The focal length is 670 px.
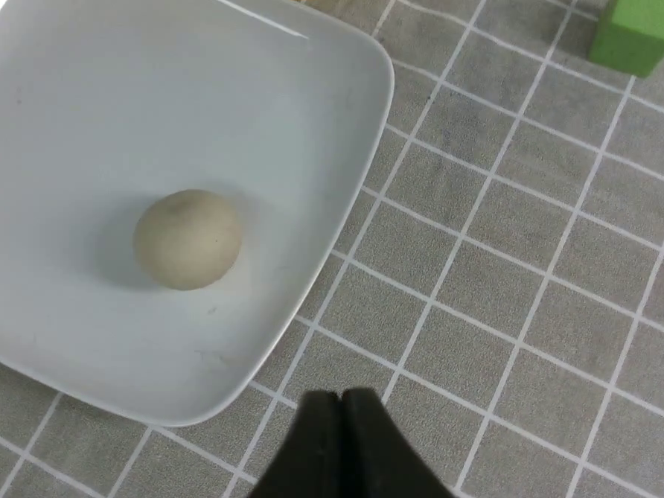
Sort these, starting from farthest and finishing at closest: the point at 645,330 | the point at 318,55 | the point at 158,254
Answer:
the point at 318,55, the point at 645,330, the point at 158,254

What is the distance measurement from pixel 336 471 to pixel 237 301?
0.845ft

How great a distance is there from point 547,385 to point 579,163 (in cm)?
12.5

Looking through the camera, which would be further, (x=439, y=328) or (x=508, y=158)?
(x=508, y=158)

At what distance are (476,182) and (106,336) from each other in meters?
0.21

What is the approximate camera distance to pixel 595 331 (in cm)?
34.8

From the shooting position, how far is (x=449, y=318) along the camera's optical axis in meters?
0.35

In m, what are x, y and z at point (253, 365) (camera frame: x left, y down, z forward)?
(0.037, 0.055, 0.314)

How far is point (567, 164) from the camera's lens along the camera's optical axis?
1.237 feet

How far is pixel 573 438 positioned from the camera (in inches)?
13.00

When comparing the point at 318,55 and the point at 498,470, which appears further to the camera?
the point at 318,55

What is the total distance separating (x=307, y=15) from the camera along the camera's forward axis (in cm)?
37.3

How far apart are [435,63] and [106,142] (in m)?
0.19

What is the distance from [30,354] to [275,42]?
0.21 meters

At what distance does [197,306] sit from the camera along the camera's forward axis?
33.9cm

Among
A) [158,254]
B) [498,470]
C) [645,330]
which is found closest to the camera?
[158,254]

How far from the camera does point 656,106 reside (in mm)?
390

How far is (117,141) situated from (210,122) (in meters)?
0.05

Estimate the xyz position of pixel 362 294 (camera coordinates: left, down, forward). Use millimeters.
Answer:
(-16, 24, 352)

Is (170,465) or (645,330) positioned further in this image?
(645,330)

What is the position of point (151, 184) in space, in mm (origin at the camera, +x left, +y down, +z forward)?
(97, -35, 360)

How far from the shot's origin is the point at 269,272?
0.35 metres

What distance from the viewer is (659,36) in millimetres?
364
